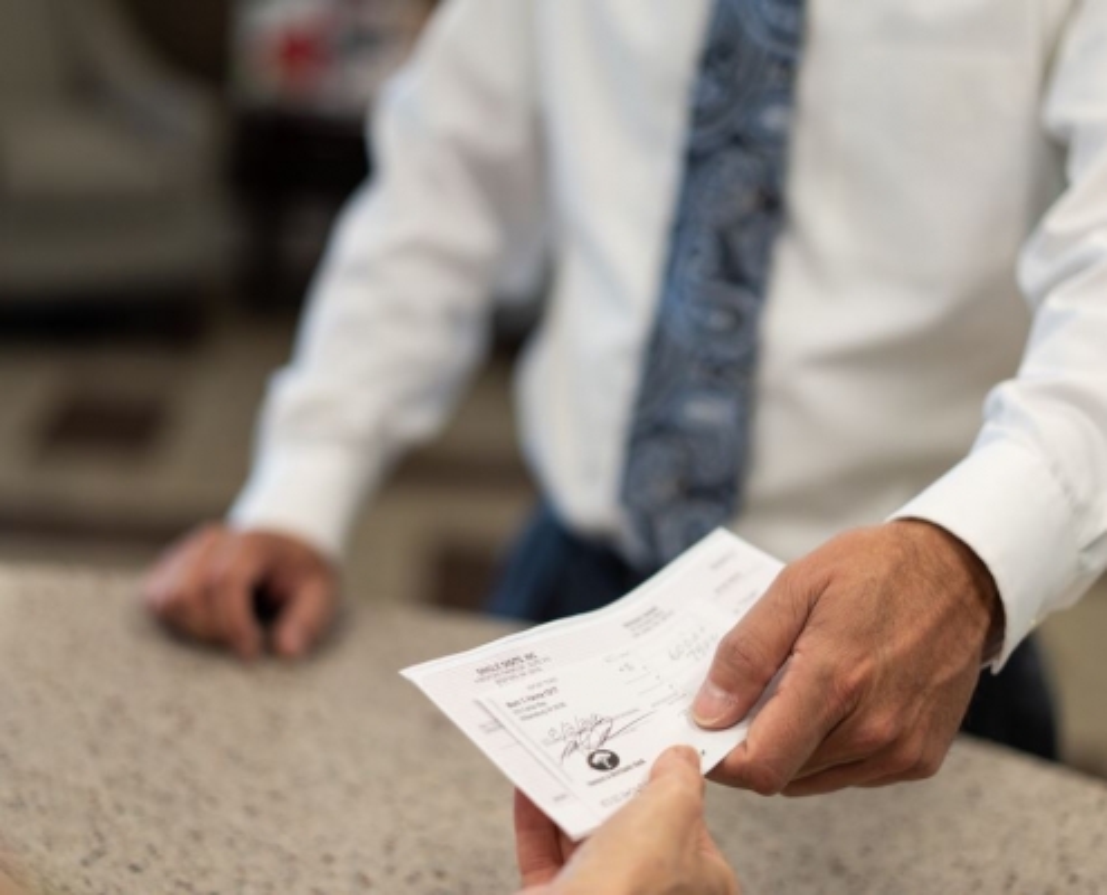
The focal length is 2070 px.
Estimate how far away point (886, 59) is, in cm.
104.1
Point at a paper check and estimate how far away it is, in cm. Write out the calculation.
Location: (604, 683)
Endpoints: (488, 755), (779, 567)
Apparent size = sqrt((779 - 488)^2 + (755 - 567)^2) = 346 px
Actual size: about 13.5 cm
Distance = focal length * actual size / apparent size = 2070 * 13.5 / 346 = 80.8 cm
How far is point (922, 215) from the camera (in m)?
1.048
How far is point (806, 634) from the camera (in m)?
0.809
